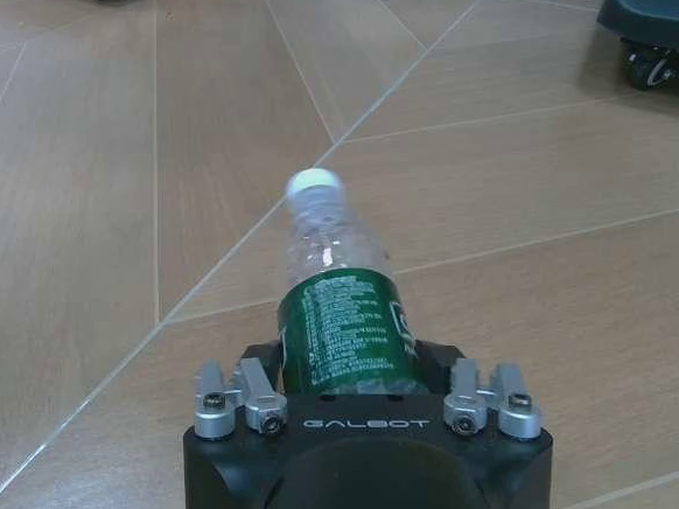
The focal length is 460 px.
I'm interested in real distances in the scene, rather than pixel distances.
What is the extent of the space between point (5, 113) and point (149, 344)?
308 mm

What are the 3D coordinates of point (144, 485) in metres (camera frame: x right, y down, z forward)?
(-0.086, 0.101, 0.198)

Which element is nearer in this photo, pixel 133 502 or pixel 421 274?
pixel 133 502

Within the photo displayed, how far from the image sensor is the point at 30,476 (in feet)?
0.654

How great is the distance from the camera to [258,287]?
0.271 m

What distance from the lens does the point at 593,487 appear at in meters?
0.200

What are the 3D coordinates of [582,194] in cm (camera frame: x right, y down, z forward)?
(17.3, -4.3, 32.8)

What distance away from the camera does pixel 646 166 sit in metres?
0.350

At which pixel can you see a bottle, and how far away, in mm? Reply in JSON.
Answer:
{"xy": [336, 305], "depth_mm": 178}

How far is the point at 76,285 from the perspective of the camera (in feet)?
0.891

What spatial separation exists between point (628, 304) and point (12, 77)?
0.566m

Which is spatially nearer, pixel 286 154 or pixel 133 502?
pixel 133 502

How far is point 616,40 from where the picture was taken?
498mm

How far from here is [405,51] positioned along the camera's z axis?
19.06 inches

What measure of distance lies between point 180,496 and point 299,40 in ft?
1.515

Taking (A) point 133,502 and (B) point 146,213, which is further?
(B) point 146,213

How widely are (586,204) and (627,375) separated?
0.431ft

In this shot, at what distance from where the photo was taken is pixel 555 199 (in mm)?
325
